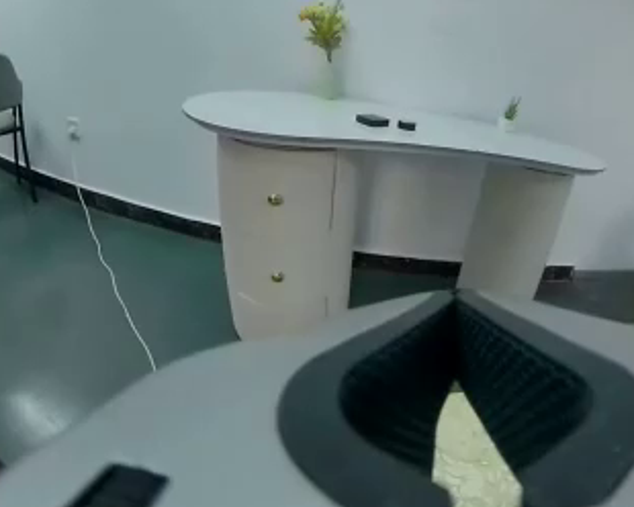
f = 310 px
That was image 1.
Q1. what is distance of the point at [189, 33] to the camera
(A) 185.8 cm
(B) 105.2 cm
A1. (B)

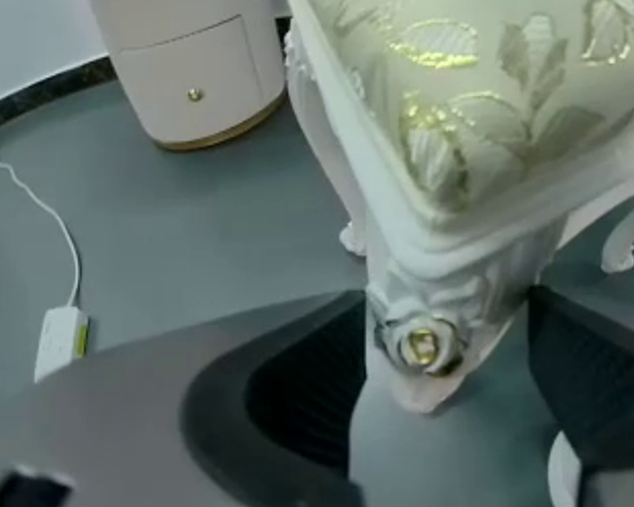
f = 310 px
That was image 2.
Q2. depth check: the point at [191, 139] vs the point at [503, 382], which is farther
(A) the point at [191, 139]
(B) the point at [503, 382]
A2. (A)

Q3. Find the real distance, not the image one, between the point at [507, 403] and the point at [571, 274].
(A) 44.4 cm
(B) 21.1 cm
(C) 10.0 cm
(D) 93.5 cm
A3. (B)

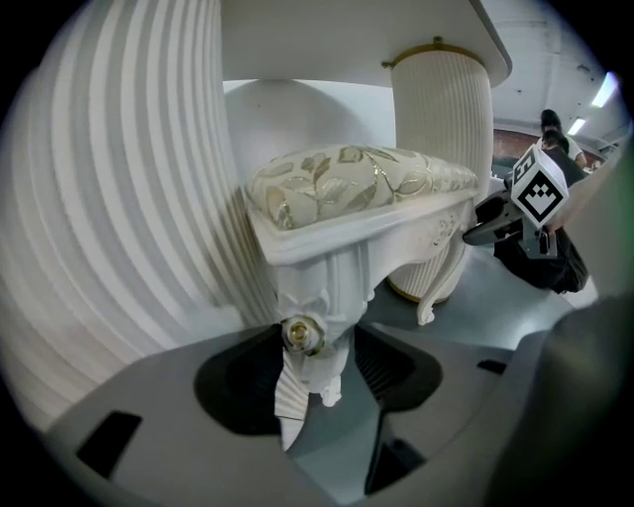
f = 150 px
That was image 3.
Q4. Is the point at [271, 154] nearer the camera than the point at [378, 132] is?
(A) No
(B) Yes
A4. (B)

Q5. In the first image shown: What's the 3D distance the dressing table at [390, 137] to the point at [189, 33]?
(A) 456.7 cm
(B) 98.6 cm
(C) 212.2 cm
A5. (B)

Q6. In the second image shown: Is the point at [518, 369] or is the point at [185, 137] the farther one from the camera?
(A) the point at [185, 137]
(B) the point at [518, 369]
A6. (A)

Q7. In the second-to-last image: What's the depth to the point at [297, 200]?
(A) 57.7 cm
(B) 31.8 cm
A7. (A)

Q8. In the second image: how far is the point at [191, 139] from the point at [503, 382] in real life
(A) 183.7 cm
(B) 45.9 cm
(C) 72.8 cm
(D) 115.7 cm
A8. (C)

